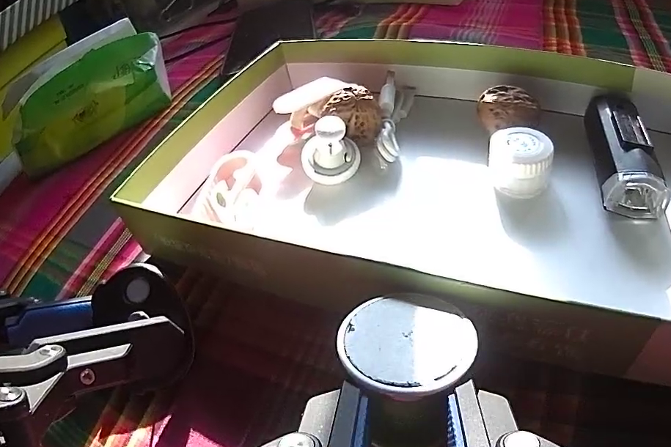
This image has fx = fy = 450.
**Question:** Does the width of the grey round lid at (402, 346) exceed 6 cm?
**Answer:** no

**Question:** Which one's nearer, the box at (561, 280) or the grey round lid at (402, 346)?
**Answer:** The closer one is the grey round lid.

